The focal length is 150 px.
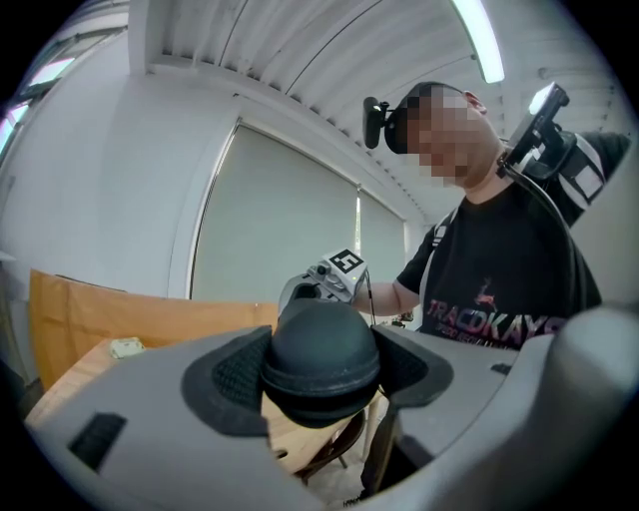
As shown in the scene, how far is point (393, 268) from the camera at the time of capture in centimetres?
251.8

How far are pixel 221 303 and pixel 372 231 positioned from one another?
2063 millimetres

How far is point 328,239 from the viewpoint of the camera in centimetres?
160.6

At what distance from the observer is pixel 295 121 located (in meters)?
1.206

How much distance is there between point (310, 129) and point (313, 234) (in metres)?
1.114

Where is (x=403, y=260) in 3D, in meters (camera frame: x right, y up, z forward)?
(1.726, -0.163, 2.861)

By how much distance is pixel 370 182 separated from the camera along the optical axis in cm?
205.1

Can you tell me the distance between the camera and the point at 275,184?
1.259 metres

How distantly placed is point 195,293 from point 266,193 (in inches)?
37.48

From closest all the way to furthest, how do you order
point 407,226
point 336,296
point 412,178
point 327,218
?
1. point 336,296
2. point 327,218
3. point 412,178
4. point 407,226

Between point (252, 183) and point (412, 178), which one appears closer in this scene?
point (252, 183)

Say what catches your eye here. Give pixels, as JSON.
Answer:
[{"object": "case", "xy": [320, 359]}]

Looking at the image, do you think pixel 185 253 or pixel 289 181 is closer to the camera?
pixel 185 253

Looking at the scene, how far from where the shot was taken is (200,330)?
26.04 inches

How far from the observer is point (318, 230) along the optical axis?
1522mm

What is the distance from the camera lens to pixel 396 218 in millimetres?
2830

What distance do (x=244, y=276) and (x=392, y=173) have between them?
254.0 cm

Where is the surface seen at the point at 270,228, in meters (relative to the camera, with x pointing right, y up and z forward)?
(-0.411, 0.208, 1.204)
